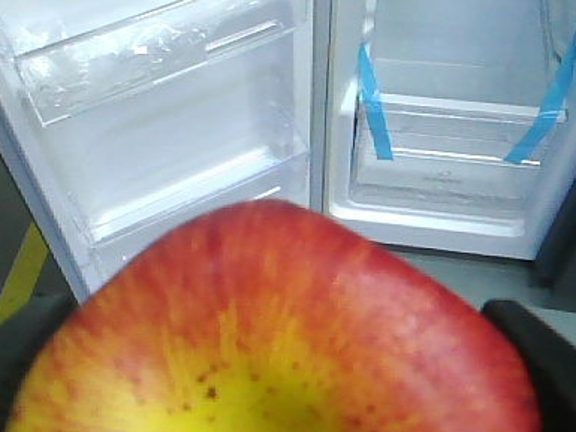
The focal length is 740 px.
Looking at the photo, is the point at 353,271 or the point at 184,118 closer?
the point at 353,271

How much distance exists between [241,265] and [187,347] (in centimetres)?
1.2

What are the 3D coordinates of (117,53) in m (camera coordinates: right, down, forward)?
(-0.151, -0.145, 0.646)

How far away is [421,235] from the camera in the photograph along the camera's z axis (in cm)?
131.2

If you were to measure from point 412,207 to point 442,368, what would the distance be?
1.225 meters

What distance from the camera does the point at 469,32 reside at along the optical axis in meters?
1.276

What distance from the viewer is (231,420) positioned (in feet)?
0.294

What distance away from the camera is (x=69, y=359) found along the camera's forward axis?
92 millimetres

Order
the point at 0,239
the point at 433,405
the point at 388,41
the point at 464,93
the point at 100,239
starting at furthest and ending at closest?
the point at 0,239 → the point at 388,41 → the point at 464,93 → the point at 100,239 → the point at 433,405

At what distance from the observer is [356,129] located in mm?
1136

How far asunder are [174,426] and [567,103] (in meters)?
1.069

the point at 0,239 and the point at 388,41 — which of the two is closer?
the point at 388,41

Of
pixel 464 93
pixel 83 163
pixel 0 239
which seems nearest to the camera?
pixel 83 163

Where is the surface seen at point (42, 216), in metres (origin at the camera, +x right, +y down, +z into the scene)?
(-0.277, 0.000, 0.835)

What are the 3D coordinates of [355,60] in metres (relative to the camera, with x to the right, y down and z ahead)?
(0.097, -0.224, 1.050)

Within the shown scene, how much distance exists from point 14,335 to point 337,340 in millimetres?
45

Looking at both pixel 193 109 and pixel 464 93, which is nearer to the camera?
pixel 193 109

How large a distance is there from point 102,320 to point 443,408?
0.141 ft

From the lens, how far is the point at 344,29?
916 millimetres

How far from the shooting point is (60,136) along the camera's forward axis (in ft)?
2.471

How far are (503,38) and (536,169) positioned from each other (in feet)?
0.826

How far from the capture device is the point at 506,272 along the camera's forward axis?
133.1cm

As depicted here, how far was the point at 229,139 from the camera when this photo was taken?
900 millimetres
